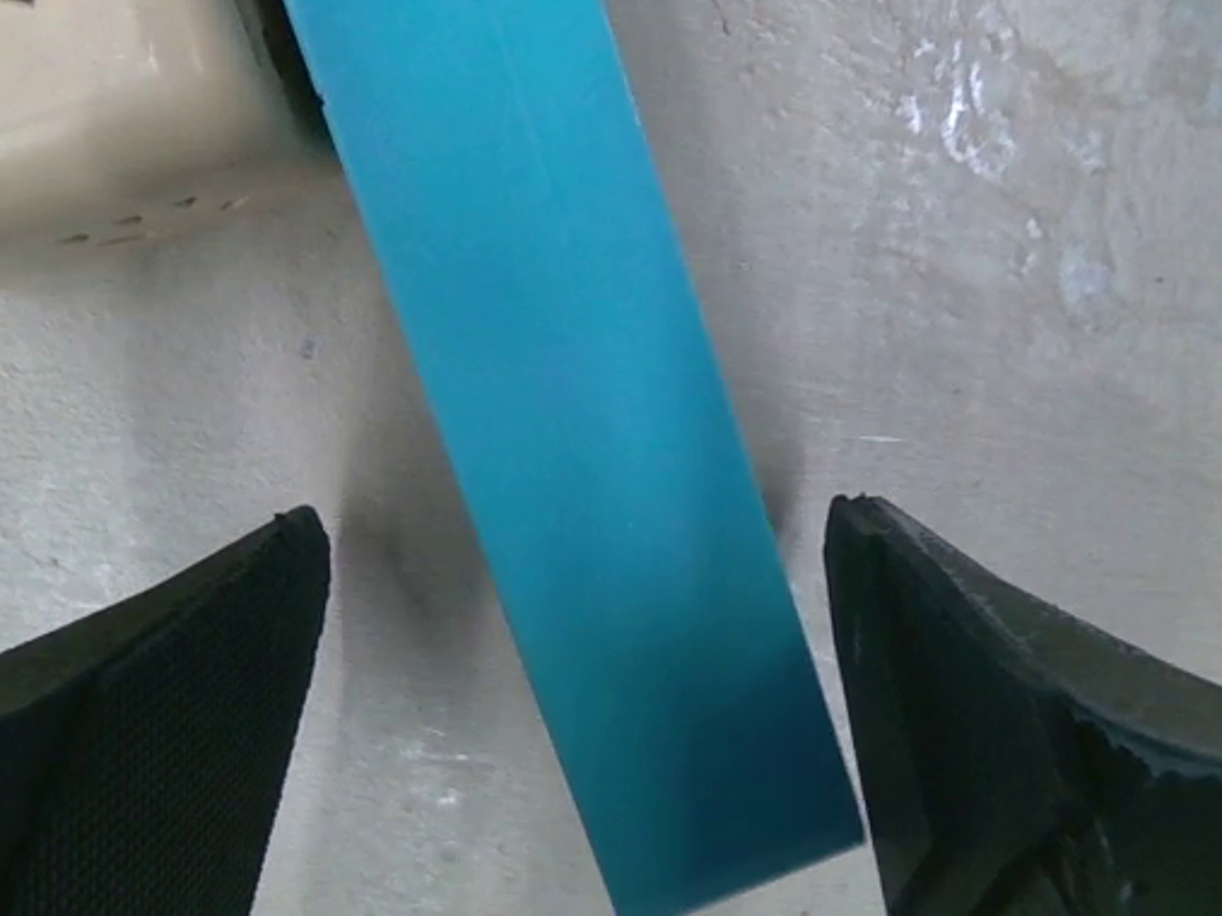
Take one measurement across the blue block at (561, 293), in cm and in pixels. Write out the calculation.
Real span ~ 2.9 cm
Edges: (411, 347), (677, 253)
Span in the image = sqrt((677 - 411)**2 + (347 - 253)**2) = 282 px
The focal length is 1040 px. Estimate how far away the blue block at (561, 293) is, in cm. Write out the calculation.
Depth = focal length * real span / span in the image = 1040 * 2.9 / 282 = 10.7 cm
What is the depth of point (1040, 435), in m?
0.17
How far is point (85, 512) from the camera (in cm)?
15.2
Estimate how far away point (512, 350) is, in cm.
10.9
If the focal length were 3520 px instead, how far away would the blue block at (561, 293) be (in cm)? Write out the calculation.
Depth = focal length * real span / span in the image = 3520 * 2.9 / 282 = 36.2 cm
